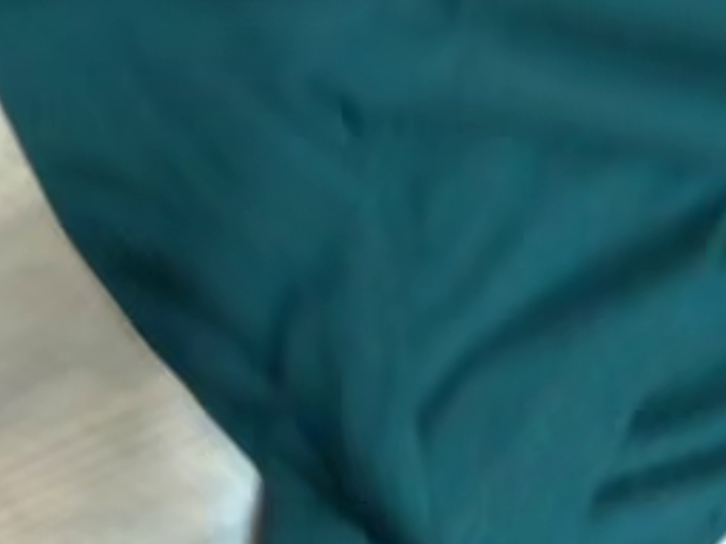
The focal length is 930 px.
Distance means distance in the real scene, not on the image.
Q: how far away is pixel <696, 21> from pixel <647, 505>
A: 18.5 centimeters
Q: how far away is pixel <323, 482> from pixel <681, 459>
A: 14.2 centimeters
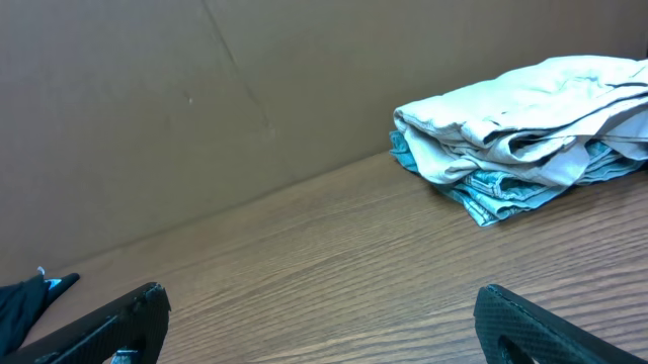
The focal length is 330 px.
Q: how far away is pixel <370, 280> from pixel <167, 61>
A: 45.7 centimeters
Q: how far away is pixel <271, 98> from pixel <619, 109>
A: 45.2 centimeters
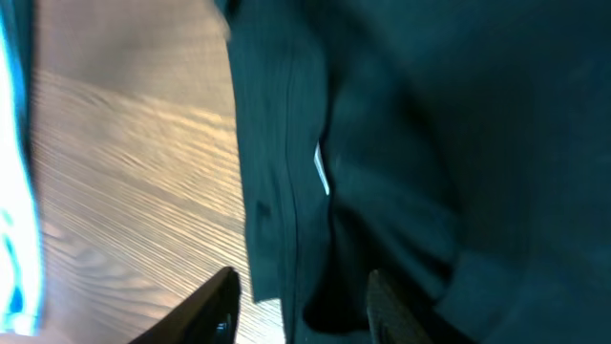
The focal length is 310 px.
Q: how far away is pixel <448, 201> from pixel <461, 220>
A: 1.3 centimeters
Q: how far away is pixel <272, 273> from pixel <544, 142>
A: 18.3 centimeters
